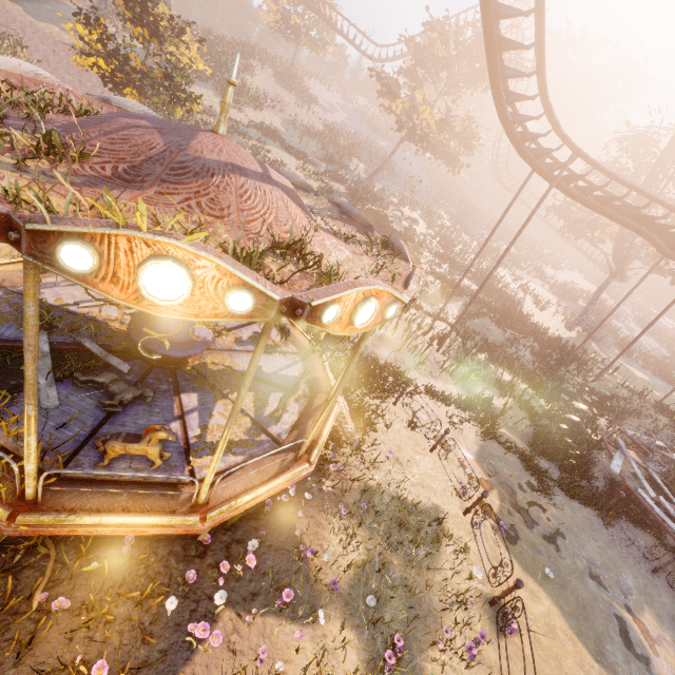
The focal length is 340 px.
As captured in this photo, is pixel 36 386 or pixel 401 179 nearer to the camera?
pixel 36 386

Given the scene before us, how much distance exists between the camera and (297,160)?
31.8 metres

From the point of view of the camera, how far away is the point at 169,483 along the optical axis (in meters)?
5.01

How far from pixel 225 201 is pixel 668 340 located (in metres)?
64.3

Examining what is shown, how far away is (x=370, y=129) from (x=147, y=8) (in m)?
45.7

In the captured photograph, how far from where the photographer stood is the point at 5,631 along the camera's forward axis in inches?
142

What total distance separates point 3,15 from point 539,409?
4225 cm

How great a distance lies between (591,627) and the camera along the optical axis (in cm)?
759

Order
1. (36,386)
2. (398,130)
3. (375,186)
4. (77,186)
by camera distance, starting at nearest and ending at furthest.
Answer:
(36,386) → (77,186) → (398,130) → (375,186)

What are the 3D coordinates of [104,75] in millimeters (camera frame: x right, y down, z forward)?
(-9857, -11108, 14305)

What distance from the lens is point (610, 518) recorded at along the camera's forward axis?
11172 millimetres

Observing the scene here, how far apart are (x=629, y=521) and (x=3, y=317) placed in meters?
18.7

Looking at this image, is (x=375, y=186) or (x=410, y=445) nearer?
(x=410, y=445)

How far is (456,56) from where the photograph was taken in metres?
25.7

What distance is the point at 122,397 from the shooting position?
18.1ft

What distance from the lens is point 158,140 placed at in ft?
14.2

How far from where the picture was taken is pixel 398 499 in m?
8.41

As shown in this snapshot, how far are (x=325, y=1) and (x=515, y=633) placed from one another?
52798 mm

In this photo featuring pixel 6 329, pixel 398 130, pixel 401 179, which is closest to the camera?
pixel 6 329

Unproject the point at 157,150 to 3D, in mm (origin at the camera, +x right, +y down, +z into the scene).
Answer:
(-2256, -2349, 4234)

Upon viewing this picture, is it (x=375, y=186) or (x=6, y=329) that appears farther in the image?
(x=375, y=186)

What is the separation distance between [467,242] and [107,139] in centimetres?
3753

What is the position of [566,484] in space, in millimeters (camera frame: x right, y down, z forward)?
(8289, 5316, 12195)
